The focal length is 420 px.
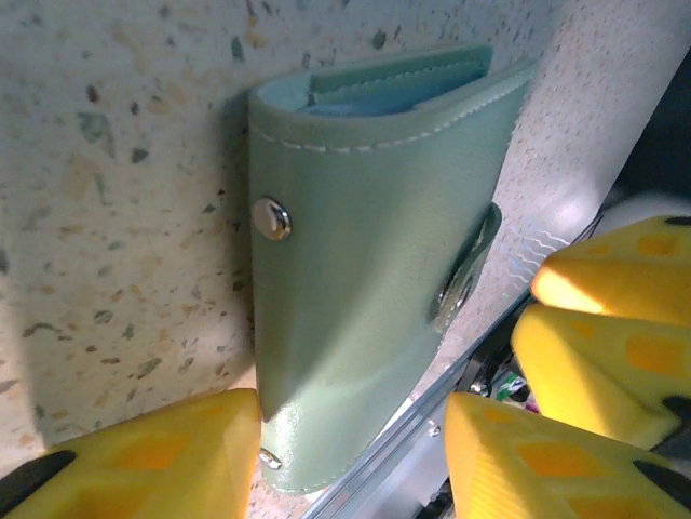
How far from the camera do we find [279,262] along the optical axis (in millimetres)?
66

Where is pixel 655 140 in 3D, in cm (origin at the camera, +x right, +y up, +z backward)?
(40.5, 15.5, -54.1)

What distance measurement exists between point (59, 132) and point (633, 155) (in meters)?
0.677

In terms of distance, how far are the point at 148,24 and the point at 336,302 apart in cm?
4.7

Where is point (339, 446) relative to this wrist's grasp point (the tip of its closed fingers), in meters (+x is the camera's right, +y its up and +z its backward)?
(-0.003, -0.013, -0.013)

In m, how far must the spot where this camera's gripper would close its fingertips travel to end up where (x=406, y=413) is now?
0.175

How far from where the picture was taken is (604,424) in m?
0.087

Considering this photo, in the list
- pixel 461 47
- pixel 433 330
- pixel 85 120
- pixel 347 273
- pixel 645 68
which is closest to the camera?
pixel 85 120

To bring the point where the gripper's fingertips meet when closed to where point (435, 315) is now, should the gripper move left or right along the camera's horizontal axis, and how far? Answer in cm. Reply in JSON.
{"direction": "right", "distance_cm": 2.2}

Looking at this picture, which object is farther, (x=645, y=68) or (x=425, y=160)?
(x=645, y=68)

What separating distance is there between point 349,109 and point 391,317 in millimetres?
41

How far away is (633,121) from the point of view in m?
0.386

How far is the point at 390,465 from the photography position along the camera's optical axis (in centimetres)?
29.3

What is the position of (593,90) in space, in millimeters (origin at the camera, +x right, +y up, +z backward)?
(127, 86, -213)

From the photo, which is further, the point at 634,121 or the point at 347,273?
the point at 634,121

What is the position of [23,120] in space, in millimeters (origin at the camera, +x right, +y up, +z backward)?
(-32, 14, -42)

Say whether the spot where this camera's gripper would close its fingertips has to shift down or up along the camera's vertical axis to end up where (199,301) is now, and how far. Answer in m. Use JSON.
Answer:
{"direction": "up", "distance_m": 0.027}

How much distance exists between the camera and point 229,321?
0.082 m

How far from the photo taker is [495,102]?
0.248ft

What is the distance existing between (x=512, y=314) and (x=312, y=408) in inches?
13.24

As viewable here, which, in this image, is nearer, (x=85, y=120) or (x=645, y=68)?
(x=85, y=120)

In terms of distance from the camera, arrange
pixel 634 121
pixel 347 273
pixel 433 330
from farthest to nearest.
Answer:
pixel 634 121 > pixel 433 330 > pixel 347 273

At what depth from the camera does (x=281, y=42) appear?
60 mm

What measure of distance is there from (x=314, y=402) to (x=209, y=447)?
25mm

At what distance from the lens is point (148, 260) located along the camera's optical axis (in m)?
0.061

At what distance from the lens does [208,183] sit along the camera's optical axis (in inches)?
2.48

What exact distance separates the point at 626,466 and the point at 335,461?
69 mm
